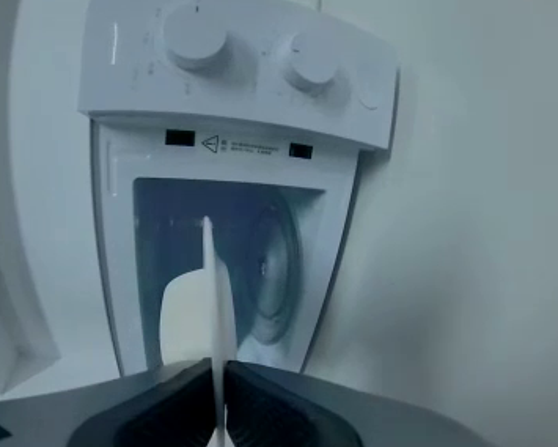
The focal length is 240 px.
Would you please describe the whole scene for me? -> A white appliance with two round knobs and an open compartment, much like a microwave, stands beside a pale, plain surface. A round, clear disc can be seen inside the compartment. In front, dark gripper fingers hold a thin white item.
Please tell me the depth of the spot at (68, 92) as seen from the camera. Use inches. Round it. Digits only. -> 13
How far is the knobs at (194, 38) to the spot at (98, 304) (inches)? Round it. Digits only. -> 25
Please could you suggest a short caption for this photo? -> Gripper facing an open white appliance
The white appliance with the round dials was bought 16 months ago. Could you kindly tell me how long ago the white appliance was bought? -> The white appliance was bought 16 months ago.
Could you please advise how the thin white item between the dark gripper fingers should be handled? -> Hold it gently but steadily, and keep it from knocking against the edges of the opening.
